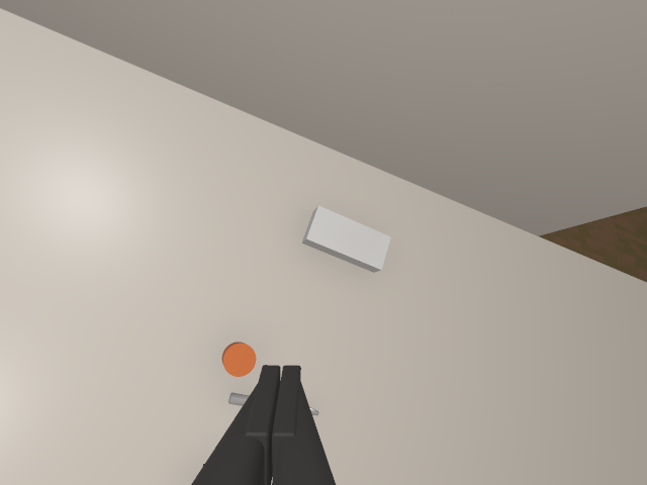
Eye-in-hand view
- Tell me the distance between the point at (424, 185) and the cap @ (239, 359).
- ~78 centimeters
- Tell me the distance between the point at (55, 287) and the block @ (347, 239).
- ~26 centimeters
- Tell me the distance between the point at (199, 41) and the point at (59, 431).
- ~67 centimeters
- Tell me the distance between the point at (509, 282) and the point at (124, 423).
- ~43 centimeters
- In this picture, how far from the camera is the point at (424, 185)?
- ~98 centimeters
